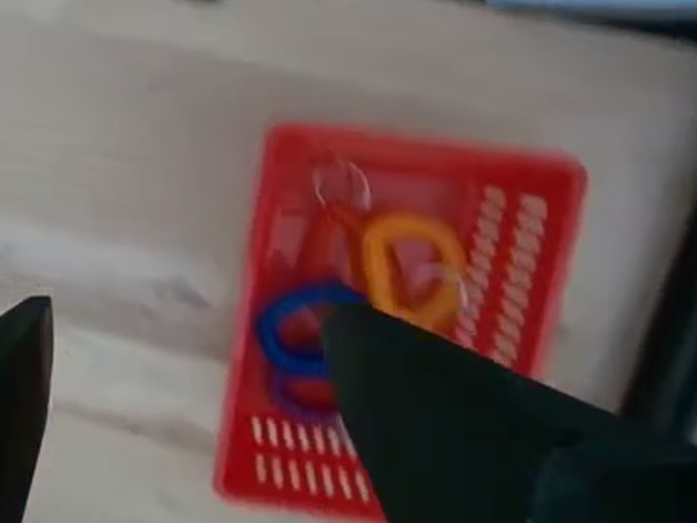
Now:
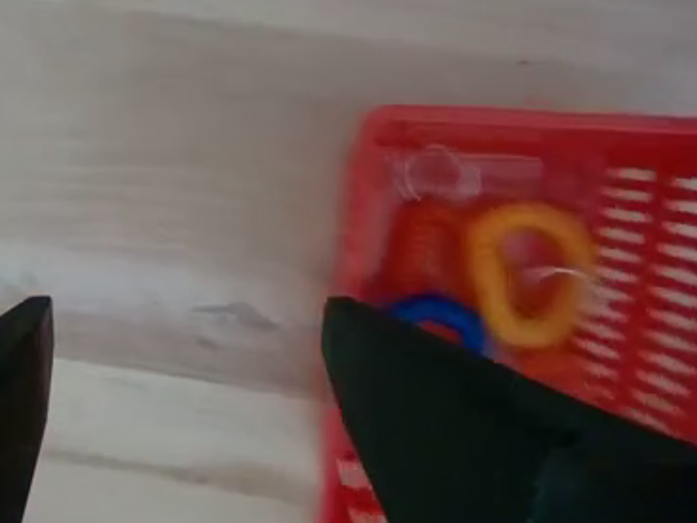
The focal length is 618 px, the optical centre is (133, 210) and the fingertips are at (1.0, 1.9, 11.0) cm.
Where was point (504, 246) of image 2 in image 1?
[394, 247]
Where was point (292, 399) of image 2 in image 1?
[215, 365]
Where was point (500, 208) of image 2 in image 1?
[391, 217]
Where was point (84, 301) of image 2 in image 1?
[50, 269]
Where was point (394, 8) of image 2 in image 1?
[318, 49]
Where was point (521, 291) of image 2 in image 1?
[405, 287]
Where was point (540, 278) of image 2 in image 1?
[423, 278]
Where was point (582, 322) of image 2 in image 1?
[457, 318]
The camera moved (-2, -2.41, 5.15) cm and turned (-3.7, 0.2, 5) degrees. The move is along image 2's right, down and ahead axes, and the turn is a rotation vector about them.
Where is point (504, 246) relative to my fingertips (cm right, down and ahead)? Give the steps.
Same point in image 1: (394, 247)
Lens distortion: small
Corrected for the turn = (394, 247) rotated by (3.7, -0.2, -5) degrees = (392, 184)
Parallax in x = 392 - 504 = -112 px
Pixels from centre = 392 - 133 = 259 px
Depth = (focal length × move right - pixels from centre × move ahead) / parallax = (618 × (-2) - 259 × 5.15) / (-112) = (-1236 - 1333.85) / (-112) = -2569.85 / (-112) = 22.9 cm
Right of the camera ≈ 13.9 cm
Down from the camera ≈ 1.3 cm
From the fingertips = (right, down, depth) - fingertips = (13.9, 1.3, 22.9) - (1.0, 1.9, 11.0) = (12.9, -0.6, 11.9) cm
If I closed now, would that point be between the fingertips? no
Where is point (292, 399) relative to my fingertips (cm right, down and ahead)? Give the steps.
Same point in image 1: (215, 365)
Lens distortion: small
Corrected for the turn = (215, 365) rotated by (3.7, -0.2, -5) degrees = (223, 316)
Parallax in y = 316 - 399 = -83 px
Pixels from centre = 316 - 210 = 106 px
Depth = (focal length × move down - pixels from centre × move ahead) / parallax = (618 × (-2.41) - 106 × 5.15) / (-83) = (-1489.38 - 545.9) / (-83) = -2035.28 / (-83) = 24.5 cm
Right of the camera = (x - centre x) × depth / focal length = (292 - 133) × 24.5 / 618 = 6.3 cm
Down from the camera = (y - centre y) × depth / focal length = (399 - 210) × 24.5 / 618 = 7.5 cm
From the fingertips = (right, down, depth) - fingertips = (6.3, 7.5, 24.5) - (1.0, 1.9, 11.0) = (5.3, 5.6, 13.5) cm
If I closed now, would that point be between the fingertips? no
